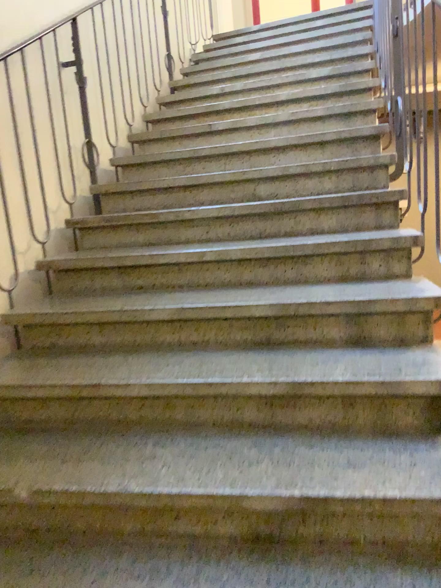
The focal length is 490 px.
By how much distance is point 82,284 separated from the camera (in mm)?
2150

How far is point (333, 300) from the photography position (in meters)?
1.64

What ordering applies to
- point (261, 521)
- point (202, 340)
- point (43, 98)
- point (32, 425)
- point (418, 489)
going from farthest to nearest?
point (43, 98), point (202, 340), point (32, 425), point (261, 521), point (418, 489)

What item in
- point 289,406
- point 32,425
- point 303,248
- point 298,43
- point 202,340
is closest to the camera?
point 289,406

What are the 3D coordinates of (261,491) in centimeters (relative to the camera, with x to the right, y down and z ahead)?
(11, 51, 121)

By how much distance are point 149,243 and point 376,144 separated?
1266 mm

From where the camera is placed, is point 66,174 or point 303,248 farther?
point 66,174

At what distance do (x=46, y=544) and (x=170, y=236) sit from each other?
52.6 inches

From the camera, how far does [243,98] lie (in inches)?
139

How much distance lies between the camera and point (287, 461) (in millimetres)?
1275

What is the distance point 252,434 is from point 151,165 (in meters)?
2.02

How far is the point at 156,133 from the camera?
11.1ft

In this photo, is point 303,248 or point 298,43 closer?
point 303,248

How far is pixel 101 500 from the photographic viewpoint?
1.27 meters

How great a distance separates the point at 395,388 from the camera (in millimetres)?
1355

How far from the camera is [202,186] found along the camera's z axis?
8.54ft

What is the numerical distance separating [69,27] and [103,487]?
244cm

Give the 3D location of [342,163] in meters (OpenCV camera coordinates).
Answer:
(0.61, -0.62, 2.44)

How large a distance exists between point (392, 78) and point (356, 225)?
93 centimetres

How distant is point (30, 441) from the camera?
1.53 m

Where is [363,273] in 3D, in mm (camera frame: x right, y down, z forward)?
(553, -55, 1882)

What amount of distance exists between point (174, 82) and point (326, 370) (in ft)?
11.3

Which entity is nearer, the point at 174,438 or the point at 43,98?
the point at 174,438
